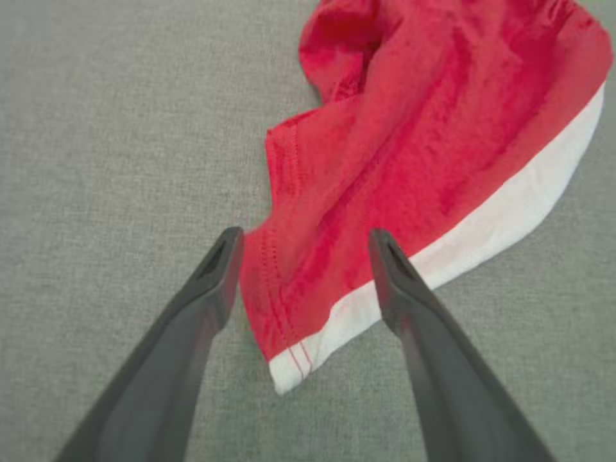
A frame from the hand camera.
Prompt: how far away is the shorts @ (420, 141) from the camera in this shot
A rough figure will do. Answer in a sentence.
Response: In camera coordinates, the shorts @ (420, 141) have a depth of 19 centimeters.

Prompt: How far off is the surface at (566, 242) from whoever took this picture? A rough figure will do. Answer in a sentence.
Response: Along the camera's viewing axis, the surface at (566, 242) is 18 centimeters out.

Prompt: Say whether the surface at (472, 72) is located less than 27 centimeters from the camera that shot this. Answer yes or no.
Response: Yes

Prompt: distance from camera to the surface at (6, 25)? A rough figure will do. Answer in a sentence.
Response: The camera's distance to the surface at (6, 25) comes out to 20 centimeters.

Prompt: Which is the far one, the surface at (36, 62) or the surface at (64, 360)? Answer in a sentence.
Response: Between the surface at (36, 62) and the surface at (64, 360), the one lying at greater depth is the surface at (36, 62).

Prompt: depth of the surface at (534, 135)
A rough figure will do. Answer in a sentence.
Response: Looking through the camera, the surface at (534, 135) is about 18 centimeters away.

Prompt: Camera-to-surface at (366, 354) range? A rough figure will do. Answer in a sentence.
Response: The range from the camera to the surface at (366, 354) is 15 centimeters.

